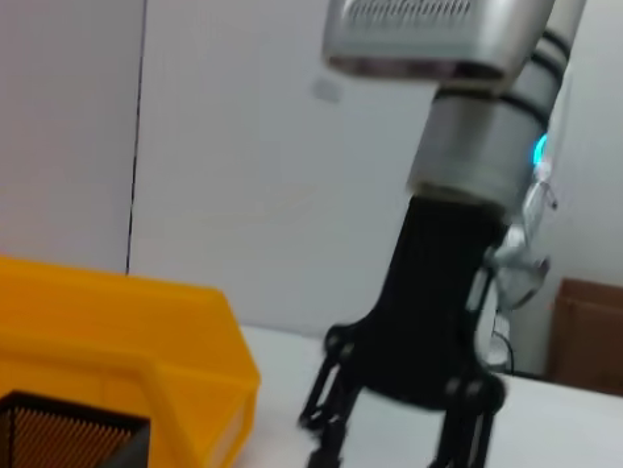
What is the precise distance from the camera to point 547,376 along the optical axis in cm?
264.8

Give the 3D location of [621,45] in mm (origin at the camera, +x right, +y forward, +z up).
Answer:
(974, 2532, 593)

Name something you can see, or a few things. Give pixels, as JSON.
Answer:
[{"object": "trash can", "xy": [82, 340]}]

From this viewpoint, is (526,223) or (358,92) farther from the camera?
(526,223)

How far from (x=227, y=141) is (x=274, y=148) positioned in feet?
0.172

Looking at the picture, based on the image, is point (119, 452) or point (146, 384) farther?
point (146, 384)

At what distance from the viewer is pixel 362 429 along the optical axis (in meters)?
0.641

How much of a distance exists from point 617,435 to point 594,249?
210.9 centimetres

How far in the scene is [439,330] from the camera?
0.402m

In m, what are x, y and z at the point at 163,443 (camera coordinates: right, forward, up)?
(-0.079, 0.430, -0.112)

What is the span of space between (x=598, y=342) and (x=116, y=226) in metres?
1.971

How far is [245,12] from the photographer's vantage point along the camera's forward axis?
82.1cm

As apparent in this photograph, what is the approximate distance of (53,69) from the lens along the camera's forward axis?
69.8cm

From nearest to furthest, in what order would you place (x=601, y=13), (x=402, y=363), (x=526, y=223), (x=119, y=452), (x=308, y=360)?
(x=119, y=452)
(x=402, y=363)
(x=308, y=360)
(x=526, y=223)
(x=601, y=13)

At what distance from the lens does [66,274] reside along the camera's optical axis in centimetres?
56.1

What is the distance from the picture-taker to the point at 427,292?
1.327 ft

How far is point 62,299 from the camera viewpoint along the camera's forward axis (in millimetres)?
562

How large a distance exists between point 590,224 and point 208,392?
2341 millimetres
